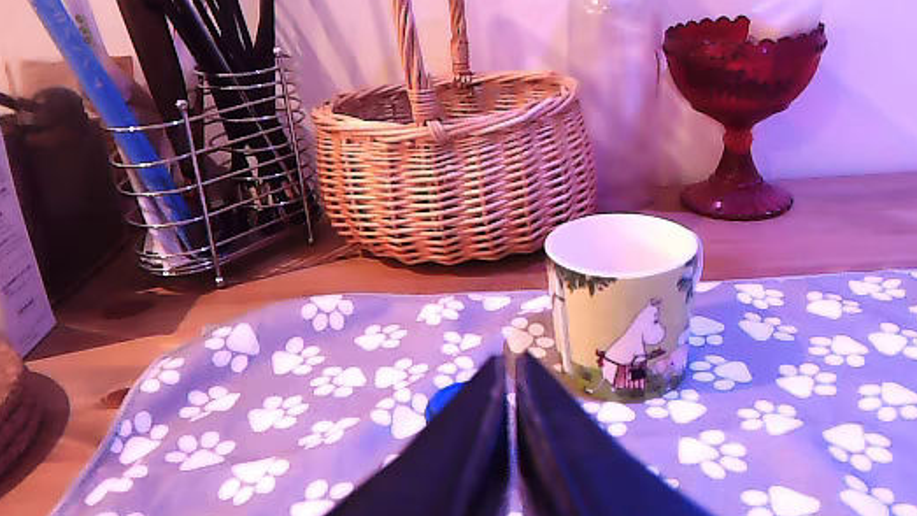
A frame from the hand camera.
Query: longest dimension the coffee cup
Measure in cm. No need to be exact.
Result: 10
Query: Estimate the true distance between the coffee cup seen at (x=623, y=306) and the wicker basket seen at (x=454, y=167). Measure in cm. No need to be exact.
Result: 20
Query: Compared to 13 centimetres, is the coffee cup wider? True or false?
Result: false
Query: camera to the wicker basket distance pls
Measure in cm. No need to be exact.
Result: 55
